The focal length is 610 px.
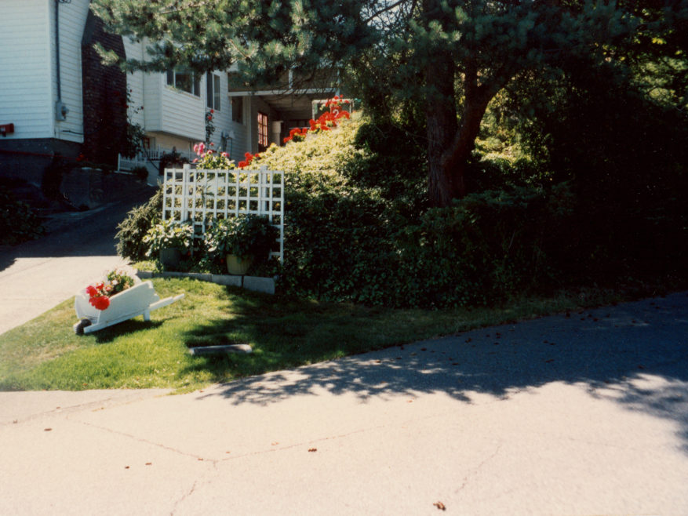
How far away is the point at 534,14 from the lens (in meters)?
7.47

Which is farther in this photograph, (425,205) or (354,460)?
(425,205)

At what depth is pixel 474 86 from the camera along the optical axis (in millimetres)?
9060

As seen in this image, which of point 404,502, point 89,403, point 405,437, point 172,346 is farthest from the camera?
point 172,346

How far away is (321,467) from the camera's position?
3642mm

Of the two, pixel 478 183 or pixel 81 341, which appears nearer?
pixel 81 341

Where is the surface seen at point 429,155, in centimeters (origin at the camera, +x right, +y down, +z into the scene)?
(139, -166, 994)

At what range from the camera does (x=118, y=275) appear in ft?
24.2

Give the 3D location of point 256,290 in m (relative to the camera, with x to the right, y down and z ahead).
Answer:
(-1.32, 0.49, 9.13)

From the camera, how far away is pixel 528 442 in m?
3.88

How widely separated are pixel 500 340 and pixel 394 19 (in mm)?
5227

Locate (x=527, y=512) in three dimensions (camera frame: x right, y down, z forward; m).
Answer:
(0.91, 1.26, 3.06)

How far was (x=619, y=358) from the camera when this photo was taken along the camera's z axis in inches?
224

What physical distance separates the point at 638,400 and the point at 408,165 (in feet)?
24.4

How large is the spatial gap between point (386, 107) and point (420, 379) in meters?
7.14

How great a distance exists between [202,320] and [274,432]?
11.5 feet

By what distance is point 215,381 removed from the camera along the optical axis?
563 centimetres

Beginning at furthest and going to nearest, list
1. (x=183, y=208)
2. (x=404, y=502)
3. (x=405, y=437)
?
(x=183, y=208)
(x=405, y=437)
(x=404, y=502)

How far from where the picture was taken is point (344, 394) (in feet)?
16.6

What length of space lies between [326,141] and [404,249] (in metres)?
5.00

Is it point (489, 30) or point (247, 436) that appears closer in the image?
point (247, 436)

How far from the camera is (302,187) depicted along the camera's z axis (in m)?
10.9

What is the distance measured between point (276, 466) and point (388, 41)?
5617 millimetres
